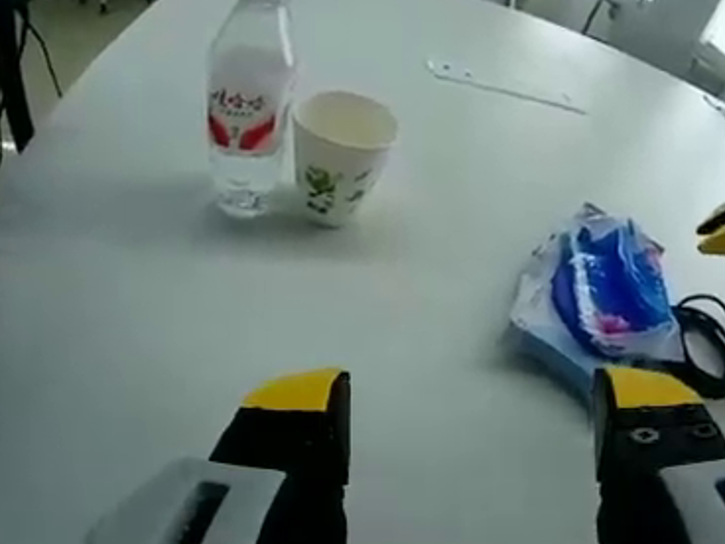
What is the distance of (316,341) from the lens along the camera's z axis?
25.3 centimetres

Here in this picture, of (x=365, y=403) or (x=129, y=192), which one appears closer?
(x=365, y=403)

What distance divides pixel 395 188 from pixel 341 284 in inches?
4.56

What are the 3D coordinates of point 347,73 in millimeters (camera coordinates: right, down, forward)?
(-27, -237, 468)

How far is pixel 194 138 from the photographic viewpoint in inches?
13.31

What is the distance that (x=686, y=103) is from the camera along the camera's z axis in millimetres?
890

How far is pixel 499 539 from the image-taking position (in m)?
0.191

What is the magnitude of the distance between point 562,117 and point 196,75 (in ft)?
1.680

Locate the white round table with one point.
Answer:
(125,314)

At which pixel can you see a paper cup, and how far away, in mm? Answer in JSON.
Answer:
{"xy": [339, 154], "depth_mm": 254}

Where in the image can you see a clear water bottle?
(251, 97)

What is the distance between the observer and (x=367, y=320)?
27.0 centimetres

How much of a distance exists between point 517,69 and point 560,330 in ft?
1.758

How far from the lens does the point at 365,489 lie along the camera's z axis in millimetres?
203

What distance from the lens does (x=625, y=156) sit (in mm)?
511

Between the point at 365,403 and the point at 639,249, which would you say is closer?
the point at 365,403

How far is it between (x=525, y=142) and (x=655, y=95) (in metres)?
0.709

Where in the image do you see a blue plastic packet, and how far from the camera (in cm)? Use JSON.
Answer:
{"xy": [601, 292], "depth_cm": 29.5}

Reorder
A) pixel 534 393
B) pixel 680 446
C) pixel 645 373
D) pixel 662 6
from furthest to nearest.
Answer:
pixel 662 6
pixel 534 393
pixel 645 373
pixel 680 446

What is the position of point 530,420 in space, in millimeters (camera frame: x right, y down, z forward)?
(101, 100, 241)

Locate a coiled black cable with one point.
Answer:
(710,345)

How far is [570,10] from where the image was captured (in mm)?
2775
